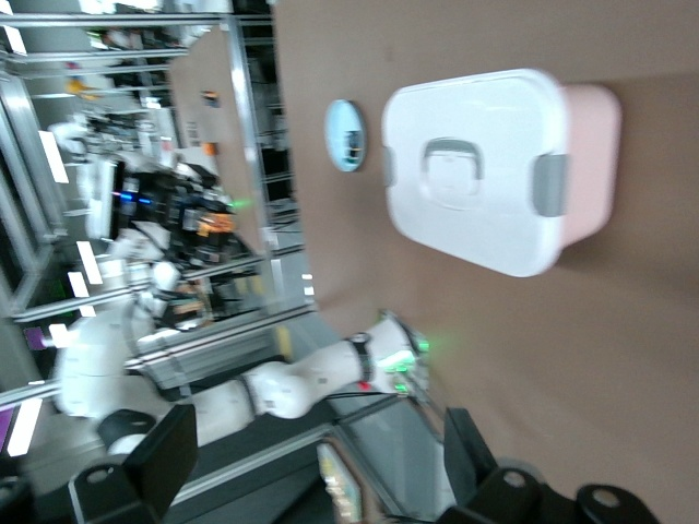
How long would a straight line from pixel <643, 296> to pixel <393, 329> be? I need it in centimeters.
Looks like 64.5cm.
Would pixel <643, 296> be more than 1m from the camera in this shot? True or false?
false
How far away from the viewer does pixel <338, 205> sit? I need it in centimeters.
129.7cm.
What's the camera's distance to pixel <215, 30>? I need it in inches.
That's 82.4in.
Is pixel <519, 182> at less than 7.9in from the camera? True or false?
false
